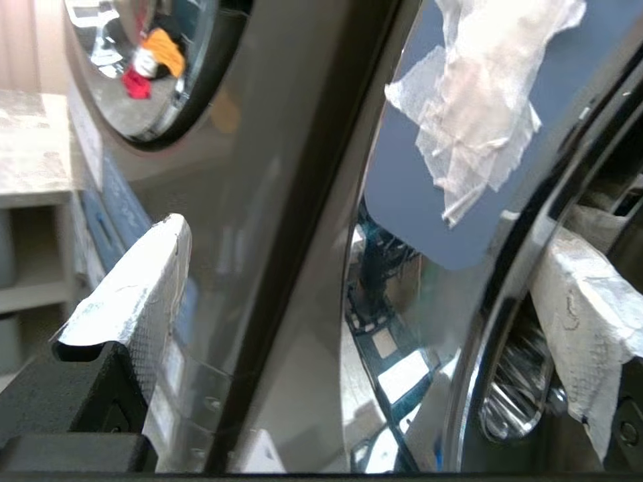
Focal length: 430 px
[INFO] the surface at [322, 199] or the surface at [102, 148] in front: The surface at [322, 199]
[INFO] the surface at [147, 131] distance from lens: 17.6 inches
[INFO] dist the surface at [206, 384] to the surface at [324, 179]: 12.1 inches
